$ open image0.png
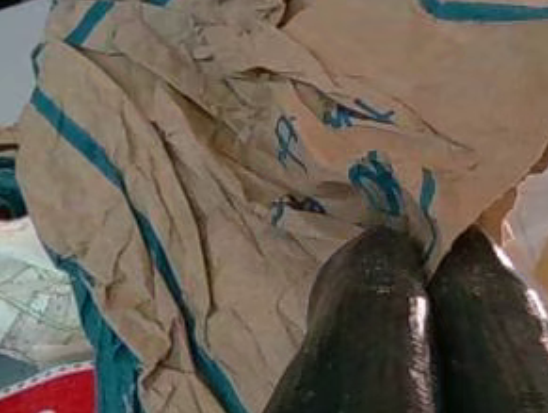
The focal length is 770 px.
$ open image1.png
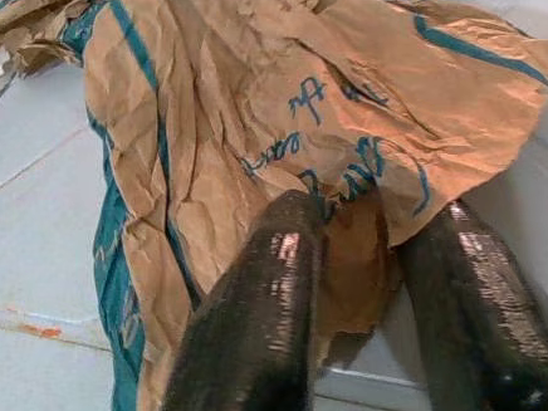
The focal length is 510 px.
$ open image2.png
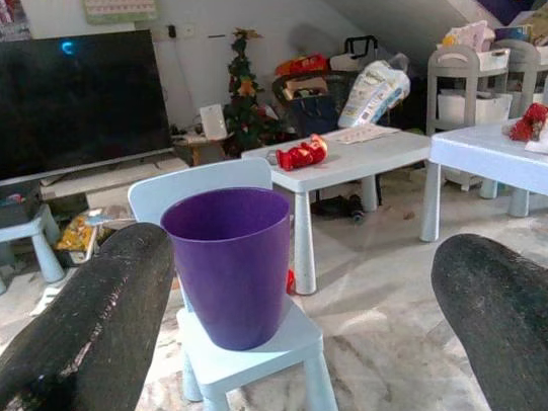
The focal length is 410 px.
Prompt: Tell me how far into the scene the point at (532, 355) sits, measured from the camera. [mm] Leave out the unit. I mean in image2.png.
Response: 67

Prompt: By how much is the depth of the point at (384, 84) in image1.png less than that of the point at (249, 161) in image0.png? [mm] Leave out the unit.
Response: 24

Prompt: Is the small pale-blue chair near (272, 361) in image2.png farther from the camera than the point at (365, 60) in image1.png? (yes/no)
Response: Yes

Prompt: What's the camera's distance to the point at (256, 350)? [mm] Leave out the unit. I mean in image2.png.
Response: 889

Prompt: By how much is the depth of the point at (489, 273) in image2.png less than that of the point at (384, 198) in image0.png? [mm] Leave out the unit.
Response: 22

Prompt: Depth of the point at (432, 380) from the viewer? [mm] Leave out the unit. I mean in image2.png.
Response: 1102

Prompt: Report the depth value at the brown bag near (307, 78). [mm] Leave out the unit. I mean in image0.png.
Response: 123

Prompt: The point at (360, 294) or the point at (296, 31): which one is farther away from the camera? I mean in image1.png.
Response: point at (296, 31)

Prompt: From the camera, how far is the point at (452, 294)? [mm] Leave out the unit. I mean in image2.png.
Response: 93

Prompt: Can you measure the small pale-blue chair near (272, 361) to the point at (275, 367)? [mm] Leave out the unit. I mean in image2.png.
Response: 20

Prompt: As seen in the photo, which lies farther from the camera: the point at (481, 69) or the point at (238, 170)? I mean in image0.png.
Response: point at (238, 170)

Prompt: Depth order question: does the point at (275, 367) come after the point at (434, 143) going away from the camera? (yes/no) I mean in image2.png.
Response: Yes

